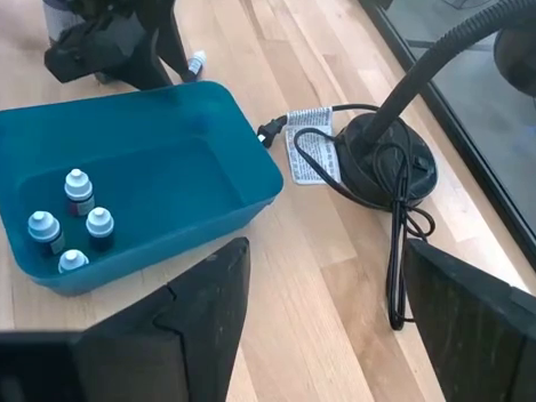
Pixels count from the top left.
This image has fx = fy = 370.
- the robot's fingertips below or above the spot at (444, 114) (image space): Below.
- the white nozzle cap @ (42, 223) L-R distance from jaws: 187mm left.
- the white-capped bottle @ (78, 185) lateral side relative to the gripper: Left.
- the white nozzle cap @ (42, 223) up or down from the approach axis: Down.
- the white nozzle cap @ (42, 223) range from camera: 253mm.
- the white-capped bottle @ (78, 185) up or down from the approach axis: Down.
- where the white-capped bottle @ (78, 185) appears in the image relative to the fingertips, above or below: Above.
